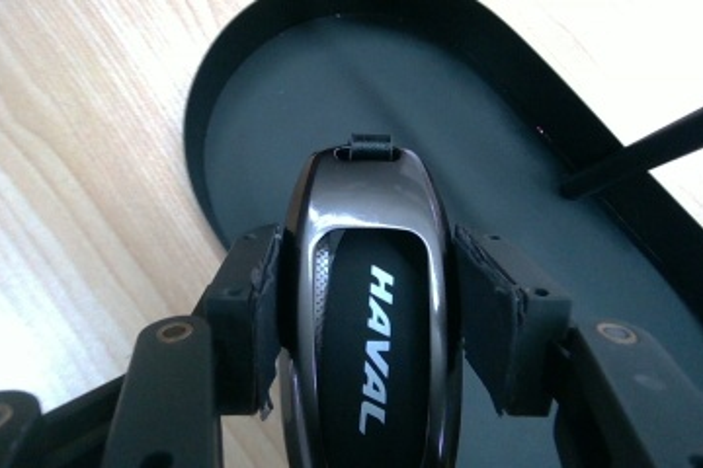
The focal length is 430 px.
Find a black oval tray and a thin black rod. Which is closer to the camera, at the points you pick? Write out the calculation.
Black oval tray: pixel (241, 125), depth ≈ 19.7 cm
Thin black rod: pixel (661, 137), depth ≈ 14.3 cm
Compare the depths: 14.3 < 19.7
Answer: thin black rod
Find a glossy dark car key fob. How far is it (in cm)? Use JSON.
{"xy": [368, 293], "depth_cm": 8.3}
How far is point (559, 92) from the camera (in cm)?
17.7
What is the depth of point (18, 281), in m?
0.180
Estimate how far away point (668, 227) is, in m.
0.176
